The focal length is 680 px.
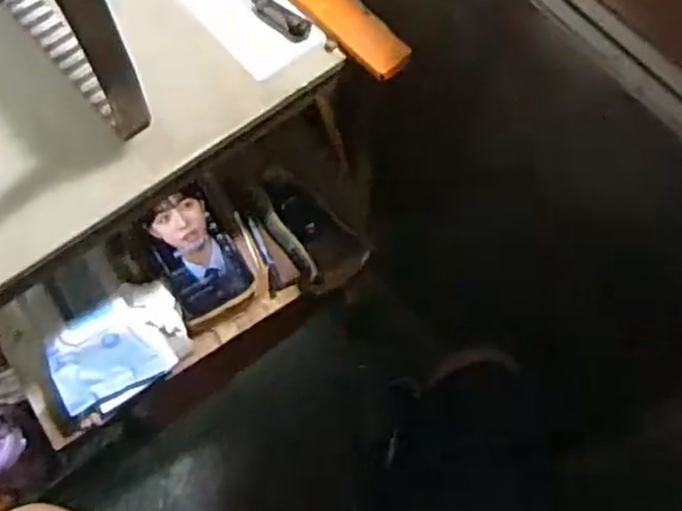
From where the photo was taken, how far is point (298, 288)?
69.8 cm

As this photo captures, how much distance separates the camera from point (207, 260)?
25.94 inches

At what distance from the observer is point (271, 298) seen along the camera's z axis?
27.32 inches

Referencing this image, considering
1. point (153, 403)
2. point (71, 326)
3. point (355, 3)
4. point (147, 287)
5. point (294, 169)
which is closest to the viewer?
point (355, 3)

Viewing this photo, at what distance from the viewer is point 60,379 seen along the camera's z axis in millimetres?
585

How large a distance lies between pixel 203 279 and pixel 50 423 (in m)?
0.198

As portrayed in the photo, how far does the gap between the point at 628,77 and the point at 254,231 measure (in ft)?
1.265

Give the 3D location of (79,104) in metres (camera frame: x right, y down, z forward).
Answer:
(-0.191, -0.111, 0.498)

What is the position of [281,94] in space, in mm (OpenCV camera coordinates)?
(-44, -119, 501)

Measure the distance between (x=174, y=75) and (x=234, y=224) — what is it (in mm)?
210

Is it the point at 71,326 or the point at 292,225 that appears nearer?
the point at 71,326

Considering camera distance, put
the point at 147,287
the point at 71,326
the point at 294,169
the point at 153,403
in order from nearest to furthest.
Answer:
the point at 71,326 → the point at 147,287 → the point at 294,169 → the point at 153,403

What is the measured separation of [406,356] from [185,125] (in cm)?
52.2

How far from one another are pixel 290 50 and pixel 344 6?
0.179ft

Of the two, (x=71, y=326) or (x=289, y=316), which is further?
(x=289, y=316)

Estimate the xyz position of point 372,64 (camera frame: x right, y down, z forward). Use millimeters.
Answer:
(23, -141, 501)

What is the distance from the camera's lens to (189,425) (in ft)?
3.805

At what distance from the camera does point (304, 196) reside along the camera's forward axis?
0.708m

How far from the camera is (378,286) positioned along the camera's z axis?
0.929 m

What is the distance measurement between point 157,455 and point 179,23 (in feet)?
2.643

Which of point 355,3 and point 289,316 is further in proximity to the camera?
point 289,316

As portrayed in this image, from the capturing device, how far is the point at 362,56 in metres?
0.505

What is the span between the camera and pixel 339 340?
978 millimetres
